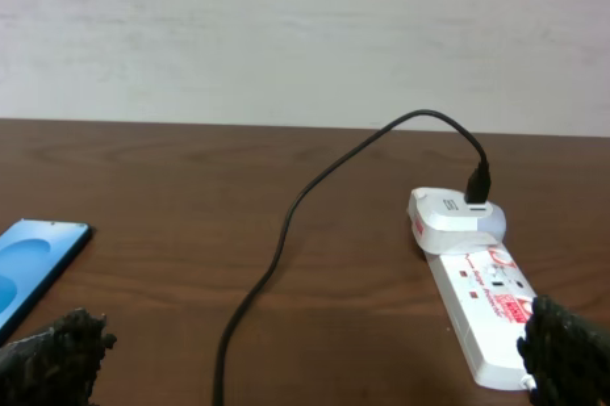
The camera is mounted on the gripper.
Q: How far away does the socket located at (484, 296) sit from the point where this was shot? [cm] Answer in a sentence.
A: Looking through the camera, the socket located at (484, 296) is about 30.7 cm away.
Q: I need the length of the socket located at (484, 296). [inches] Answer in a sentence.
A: Based on the photo, the length of the socket located at (484, 296) is estimated at 4.1 in.
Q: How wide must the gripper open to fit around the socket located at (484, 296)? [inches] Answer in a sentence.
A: Side to side, the width of the socket located at (484, 296) is about 2.5 in.
